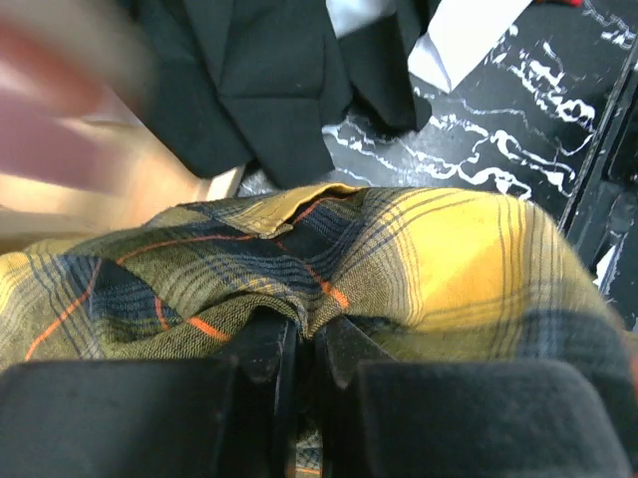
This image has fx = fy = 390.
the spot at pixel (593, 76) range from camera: 17 in
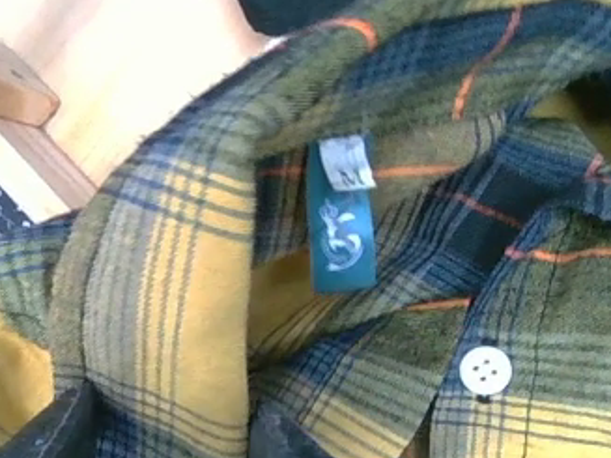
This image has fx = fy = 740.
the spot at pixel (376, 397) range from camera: 7 in
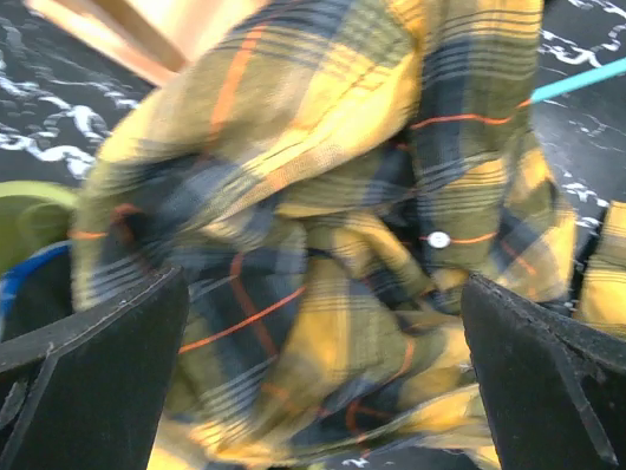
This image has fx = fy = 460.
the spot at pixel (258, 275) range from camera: 9 in
